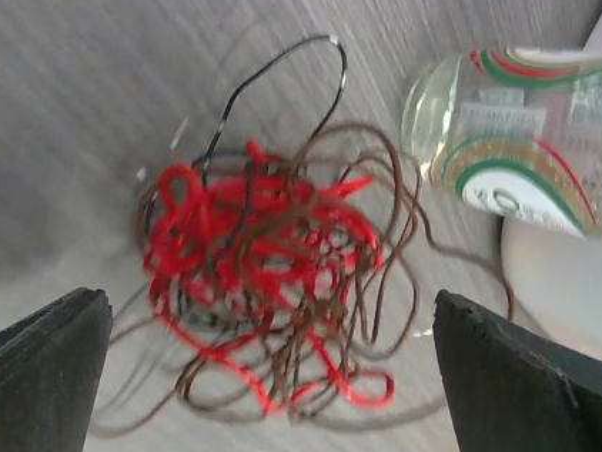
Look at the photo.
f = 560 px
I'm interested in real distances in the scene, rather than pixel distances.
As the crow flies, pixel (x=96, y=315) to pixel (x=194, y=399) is 84 mm.
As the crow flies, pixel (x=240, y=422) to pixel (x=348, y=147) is 122 mm.
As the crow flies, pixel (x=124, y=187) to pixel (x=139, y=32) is 46 mm.
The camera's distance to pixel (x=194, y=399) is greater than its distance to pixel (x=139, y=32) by 48 mm.
